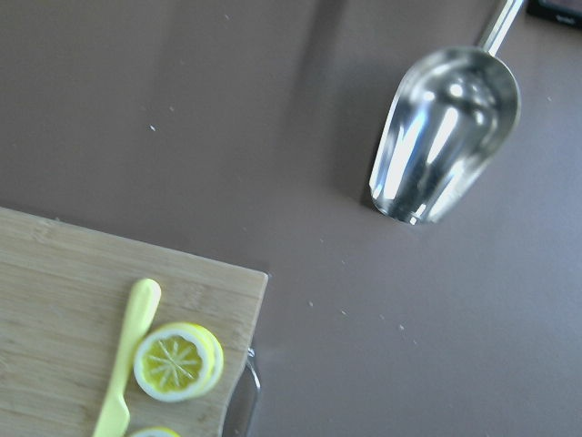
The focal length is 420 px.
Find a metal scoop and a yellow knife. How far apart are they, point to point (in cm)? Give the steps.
Metal scoop: at (453, 113), depth ≈ 34.8 cm
Yellow knife: at (144, 295), depth ≈ 32.9 cm
Difference in the image plane ≈ 29.0 cm
Depth difference = 34.8 − 32.9 = 1.9 cm
Distance = √(difference in the image plane² + depth difference²) = √(29.0² + 1.9²) = 29.1 cm
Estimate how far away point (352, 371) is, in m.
0.358
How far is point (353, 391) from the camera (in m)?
0.357
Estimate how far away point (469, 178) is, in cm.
35.2
